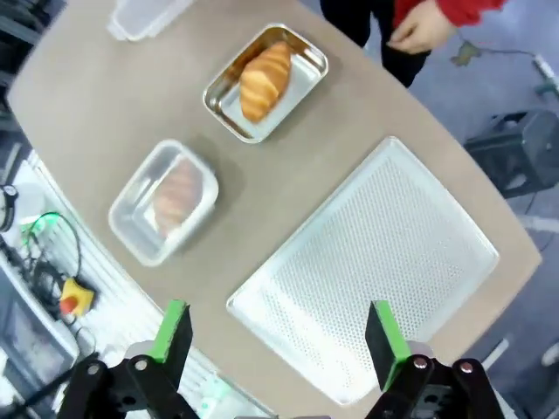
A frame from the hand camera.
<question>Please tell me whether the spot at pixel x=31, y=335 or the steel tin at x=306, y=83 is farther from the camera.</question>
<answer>spot at pixel x=31, y=335</answer>
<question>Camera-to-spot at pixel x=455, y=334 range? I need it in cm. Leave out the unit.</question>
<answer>50</answer>
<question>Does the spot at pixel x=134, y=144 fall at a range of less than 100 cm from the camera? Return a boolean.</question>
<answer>true</answer>
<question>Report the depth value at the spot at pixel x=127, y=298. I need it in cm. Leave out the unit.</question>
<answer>71</answer>
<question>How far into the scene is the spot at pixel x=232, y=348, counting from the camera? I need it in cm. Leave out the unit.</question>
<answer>55</answer>
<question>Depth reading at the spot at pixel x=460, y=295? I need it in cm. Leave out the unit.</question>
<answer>49</answer>
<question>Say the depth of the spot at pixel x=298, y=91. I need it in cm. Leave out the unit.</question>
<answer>50</answer>
